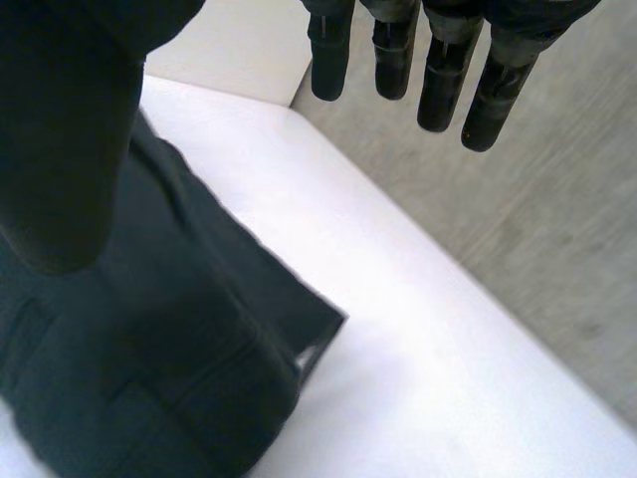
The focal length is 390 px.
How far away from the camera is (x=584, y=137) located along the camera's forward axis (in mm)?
575

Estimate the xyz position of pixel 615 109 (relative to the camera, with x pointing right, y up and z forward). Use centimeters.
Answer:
(42.4, 17.9, 54.8)

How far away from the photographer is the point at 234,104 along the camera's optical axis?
817 millimetres

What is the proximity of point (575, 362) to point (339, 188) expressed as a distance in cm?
47.2

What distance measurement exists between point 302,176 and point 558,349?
50.0 centimetres

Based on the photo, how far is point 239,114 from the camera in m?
0.79

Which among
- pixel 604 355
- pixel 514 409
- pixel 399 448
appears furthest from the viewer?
pixel 604 355

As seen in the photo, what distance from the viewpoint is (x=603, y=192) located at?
1.845 feet

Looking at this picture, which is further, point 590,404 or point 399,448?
point 590,404

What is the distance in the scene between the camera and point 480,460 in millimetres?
366

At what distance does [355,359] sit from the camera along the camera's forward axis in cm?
39.2

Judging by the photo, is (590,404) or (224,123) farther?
(224,123)

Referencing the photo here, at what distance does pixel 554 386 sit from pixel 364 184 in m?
0.47

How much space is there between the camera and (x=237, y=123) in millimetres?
741

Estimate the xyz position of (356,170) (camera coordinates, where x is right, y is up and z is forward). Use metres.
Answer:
(0.090, 0.140, 0.846)

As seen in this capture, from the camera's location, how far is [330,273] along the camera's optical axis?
49.2 cm

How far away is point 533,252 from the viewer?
63.2 cm

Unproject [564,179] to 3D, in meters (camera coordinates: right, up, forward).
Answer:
(0.382, 0.086, 0.595)

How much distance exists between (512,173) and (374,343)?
16.04 inches

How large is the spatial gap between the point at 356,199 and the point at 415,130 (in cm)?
19.0

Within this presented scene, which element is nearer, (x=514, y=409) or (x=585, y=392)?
(x=514, y=409)

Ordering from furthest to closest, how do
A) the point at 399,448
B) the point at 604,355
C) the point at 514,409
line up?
the point at 604,355 > the point at 514,409 > the point at 399,448

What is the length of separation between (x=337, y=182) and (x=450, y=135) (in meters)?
0.22
